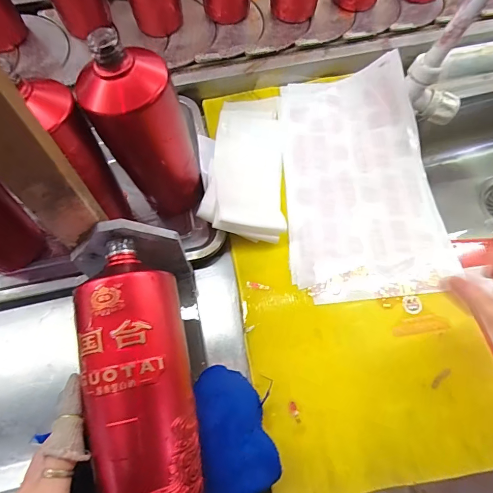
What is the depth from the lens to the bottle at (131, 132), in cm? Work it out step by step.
Edges: (89, 34), (199, 202)
Actual size across the line of sight ≈ 20.6 cm
Size in pixels = √((199 − 89)² + (202 − 34)²) = 201 px
Focal length ≈ 360 px
Distance = focal length × actual size / size in pixels = 360 × 20.6 / 201 = 36.9 cm
